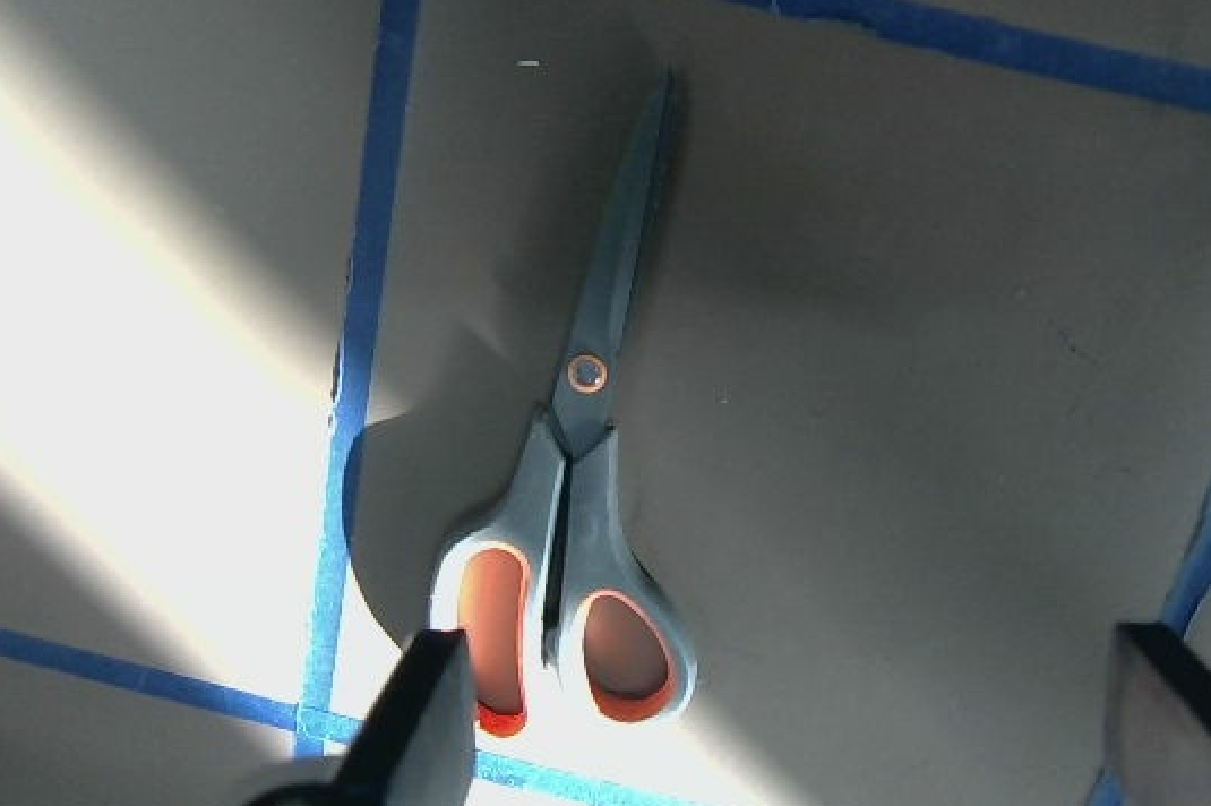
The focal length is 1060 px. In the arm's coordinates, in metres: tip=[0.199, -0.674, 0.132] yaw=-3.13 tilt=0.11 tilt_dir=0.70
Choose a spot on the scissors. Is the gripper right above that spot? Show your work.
Scissors: at (546, 587)
Where the gripper would land: (805, 392)
Gap right in the picture ≈ -0.072 m
Gap up in the picture ≈ -0.054 m
Picture right, in the arm's axes = (cos(yaw), sin(yaw)) = (cos(-3.13), sin(-3.13)) = (-1.000, -0.012)
Picture up, in the arm's axes = (-sin(yaw), cos(yaw)) = (0.012, -1.000)
Move = gap right × picture right + gap up × picture up = -0.072 × (-1.000, -0.012) + (-0.054) × (0.012, -1.000) = (0.071, 0.055) m
Target = tip + move = (0.199, -0.674) + (0.071, 0.055) = (0.270, -0.619) m
Length of the move = √(0.071² + 0.055²) = 0.090 m
Lined up (within 0.02 m)? 0.090 ≥ 0.02, so no
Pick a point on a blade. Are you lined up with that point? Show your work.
Blade: at (582, 406)
Where the gripper would land: (805, 392)
Gap right in the picture ≈ -0.060 m
Gap up in the picture ≈ -0.001 m
Picture right, in the arm's axes = (cos(yaw), sin(yaw)) = (cos(-3.13), sin(-3.13)) = (-1.000, -0.012)
Picture up, in the arm's axes = (-sin(yaw), cos(yaw)) = (0.012, -1.000)
Move = gap right × picture right + gap up × picture up = -0.060 × (-1.000, -0.012) + (-0.001) × (0.012, -1.000) = (0.060, 0.002) m
Target = tip + move = (0.199, -0.674) + (0.060, 0.002) = (0.259, -0.672) m
Length of the move = √(0.060² + 0.002²) = 0.060 m
Lined up (within 0.02 m)? 0.060 ≥ 0.02, so no
